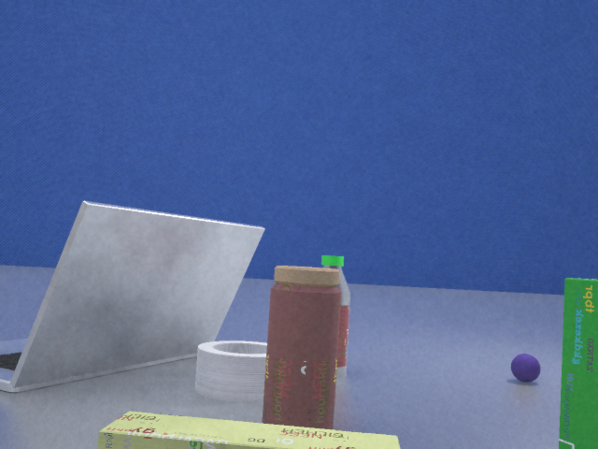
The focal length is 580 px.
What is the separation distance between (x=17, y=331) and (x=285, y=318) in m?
0.702

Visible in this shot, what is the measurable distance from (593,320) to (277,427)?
212 mm

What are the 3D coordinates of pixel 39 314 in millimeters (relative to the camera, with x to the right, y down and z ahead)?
(-260, 90, 579)

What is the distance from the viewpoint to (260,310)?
164.8cm

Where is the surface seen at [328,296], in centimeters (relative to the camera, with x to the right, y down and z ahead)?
(2.5, 6.0, 48.8)

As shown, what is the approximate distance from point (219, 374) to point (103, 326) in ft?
0.487

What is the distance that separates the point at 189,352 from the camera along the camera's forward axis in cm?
83.7

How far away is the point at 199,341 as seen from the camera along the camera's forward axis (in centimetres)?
84.8

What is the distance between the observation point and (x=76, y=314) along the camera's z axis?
2.015 feet

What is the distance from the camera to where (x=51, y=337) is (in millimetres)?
600

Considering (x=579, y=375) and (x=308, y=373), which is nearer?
(x=579, y=375)

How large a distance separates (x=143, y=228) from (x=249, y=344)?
0.639 feet

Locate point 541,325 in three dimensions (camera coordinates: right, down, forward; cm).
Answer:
(71.4, 29.8, 170.0)

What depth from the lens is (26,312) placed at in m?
1.255

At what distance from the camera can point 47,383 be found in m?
0.624

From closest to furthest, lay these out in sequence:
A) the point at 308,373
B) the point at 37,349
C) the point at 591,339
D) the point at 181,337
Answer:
the point at 591,339, the point at 308,373, the point at 37,349, the point at 181,337

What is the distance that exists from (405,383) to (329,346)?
31.5 cm

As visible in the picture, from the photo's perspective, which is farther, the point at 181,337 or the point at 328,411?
the point at 181,337

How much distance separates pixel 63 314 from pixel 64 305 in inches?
0.46

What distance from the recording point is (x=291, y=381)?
478mm

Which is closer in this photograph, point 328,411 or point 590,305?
point 590,305

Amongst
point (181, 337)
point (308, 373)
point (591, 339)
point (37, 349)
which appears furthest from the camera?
point (181, 337)

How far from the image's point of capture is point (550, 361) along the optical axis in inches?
40.61
